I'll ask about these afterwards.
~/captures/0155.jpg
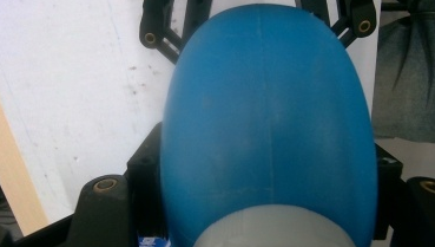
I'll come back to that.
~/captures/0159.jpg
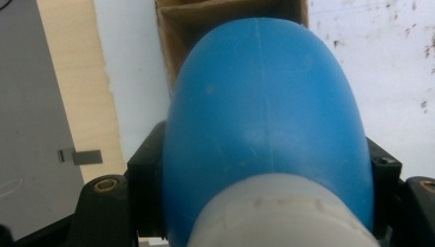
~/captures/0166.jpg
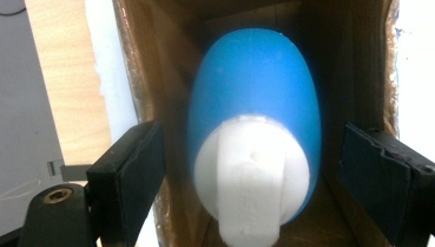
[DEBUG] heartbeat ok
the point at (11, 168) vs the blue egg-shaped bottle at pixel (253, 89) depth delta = 1109 mm.
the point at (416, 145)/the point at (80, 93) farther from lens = The point at (80, 93).
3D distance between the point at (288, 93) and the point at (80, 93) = 300 mm.
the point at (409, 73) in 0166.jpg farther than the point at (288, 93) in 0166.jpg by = 157 mm.
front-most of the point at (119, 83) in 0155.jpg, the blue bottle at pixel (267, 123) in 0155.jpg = The blue bottle at pixel (267, 123) in 0155.jpg.
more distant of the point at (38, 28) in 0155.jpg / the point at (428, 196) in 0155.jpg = The point at (38, 28) in 0155.jpg.
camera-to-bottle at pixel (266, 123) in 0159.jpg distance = 67 mm.
